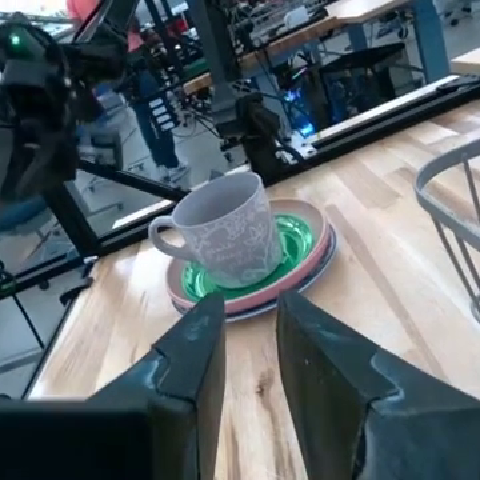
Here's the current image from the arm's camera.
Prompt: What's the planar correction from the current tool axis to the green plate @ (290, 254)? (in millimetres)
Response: right by 73 mm / down by 126 mm

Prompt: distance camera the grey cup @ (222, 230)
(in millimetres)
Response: 417 mm

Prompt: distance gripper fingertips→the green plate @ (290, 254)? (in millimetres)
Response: 374 mm

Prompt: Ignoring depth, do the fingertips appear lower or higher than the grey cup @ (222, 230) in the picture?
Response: lower

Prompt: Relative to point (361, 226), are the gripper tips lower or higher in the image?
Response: lower

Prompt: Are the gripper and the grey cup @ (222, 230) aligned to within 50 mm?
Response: no

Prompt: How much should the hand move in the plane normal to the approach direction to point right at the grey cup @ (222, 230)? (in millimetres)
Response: left by 2 mm / down by 82 mm

